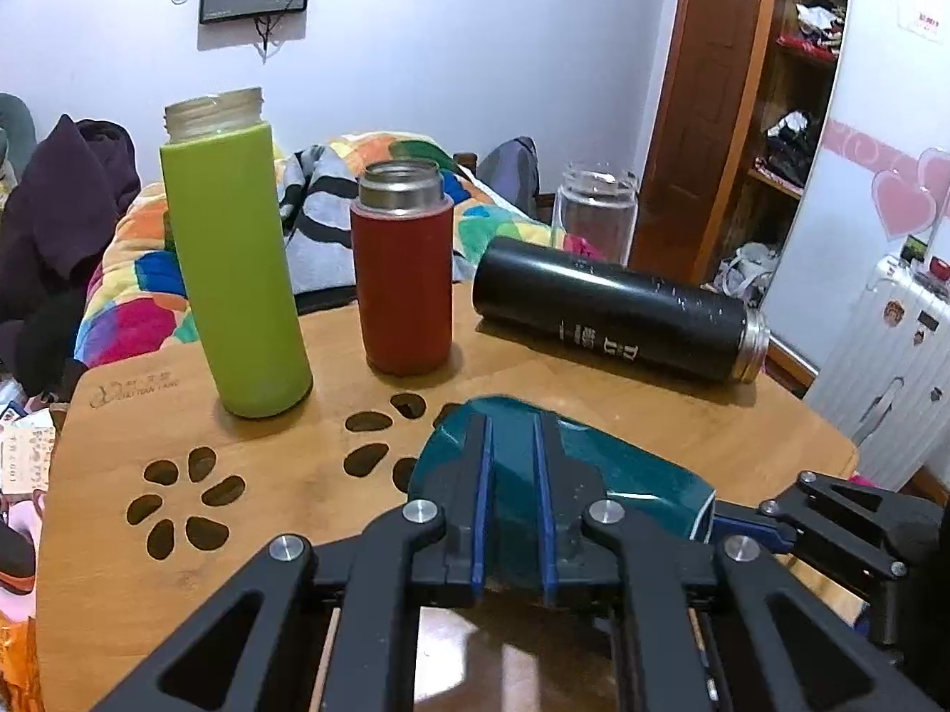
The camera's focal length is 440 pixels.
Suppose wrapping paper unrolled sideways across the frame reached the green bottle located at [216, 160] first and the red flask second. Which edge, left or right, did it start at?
Left.
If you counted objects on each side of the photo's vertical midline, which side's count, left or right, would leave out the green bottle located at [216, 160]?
Right.
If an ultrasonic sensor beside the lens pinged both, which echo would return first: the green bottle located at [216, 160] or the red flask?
The green bottle.
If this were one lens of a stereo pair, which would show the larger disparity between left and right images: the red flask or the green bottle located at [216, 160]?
The green bottle.
